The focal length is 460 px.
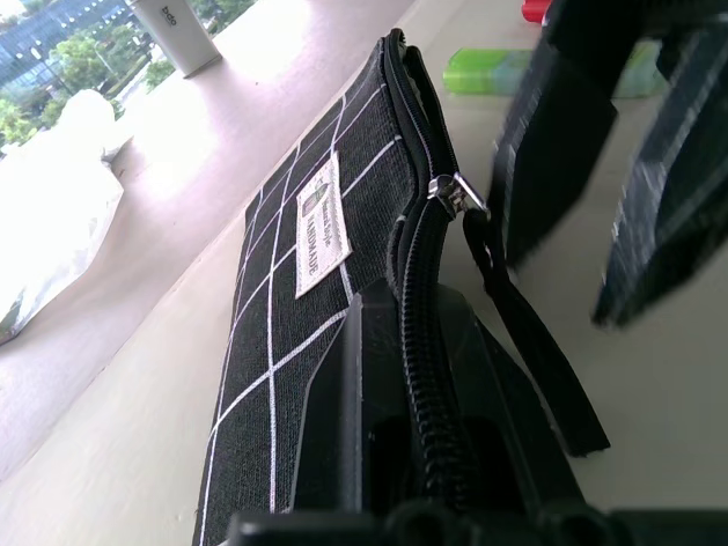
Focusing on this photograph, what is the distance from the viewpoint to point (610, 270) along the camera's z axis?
0.269 ft

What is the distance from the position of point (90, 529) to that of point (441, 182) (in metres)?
0.149

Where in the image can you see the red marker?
(538, 8)

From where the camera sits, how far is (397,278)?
0.085m

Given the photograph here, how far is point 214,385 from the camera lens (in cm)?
15.9

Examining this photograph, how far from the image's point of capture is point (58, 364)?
0.221 m

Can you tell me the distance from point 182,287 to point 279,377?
0.393 ft

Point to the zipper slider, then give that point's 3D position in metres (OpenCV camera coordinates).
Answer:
[455,192], at (0.020, -0.017, 0.100)

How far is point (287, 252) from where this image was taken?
0.150 m

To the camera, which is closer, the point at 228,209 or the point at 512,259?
the point at 512,259

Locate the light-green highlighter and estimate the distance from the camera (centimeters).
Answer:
[493, 69], 21.3 centimeters

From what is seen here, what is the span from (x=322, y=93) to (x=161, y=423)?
0.236 metres

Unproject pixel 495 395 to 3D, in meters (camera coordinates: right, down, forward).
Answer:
(0.018, 0.017, 0.063)

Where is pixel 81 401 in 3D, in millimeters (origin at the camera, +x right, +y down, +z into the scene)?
(-118, 54, 191)

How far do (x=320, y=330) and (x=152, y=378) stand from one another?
101mm

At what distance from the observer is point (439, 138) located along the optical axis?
116 mm

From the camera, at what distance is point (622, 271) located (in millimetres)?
78

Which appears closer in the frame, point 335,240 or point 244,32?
point 335,240

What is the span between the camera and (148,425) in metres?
0.163

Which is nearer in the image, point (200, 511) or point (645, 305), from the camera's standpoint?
point (645, 305)
